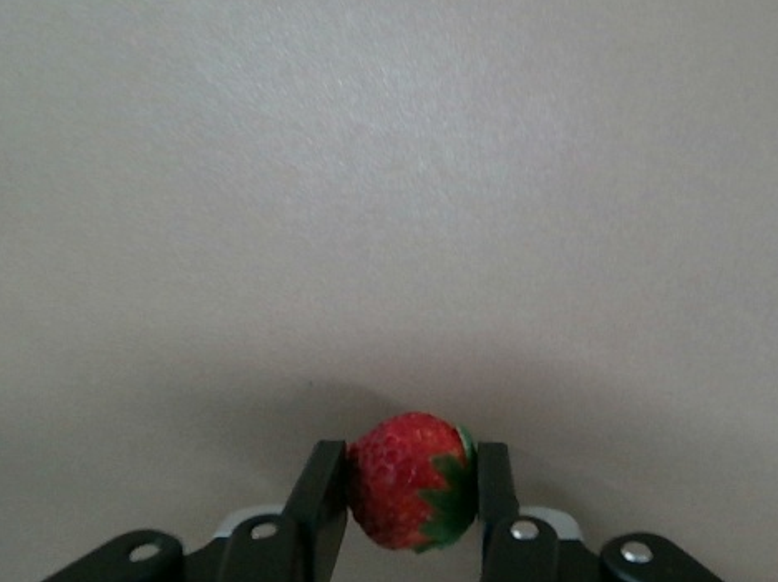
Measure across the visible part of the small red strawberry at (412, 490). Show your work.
Real size ≈ 3.0 cm
Endpoints: (412, 413), (412, 548)
Apparent size = 548 − 413 = 135 px
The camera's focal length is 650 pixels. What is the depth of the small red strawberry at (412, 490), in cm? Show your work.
Distance = focal length × real size / apparent size = 650 × 3.0 / 135 = 14.4 cm
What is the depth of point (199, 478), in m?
0.176
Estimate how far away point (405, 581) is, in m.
0.176
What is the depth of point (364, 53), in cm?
18.0
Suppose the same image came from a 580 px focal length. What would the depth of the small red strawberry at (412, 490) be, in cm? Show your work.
Distance = focal length × real size / apparent size = 580 × 3.0 / 135 = 12.9 cm
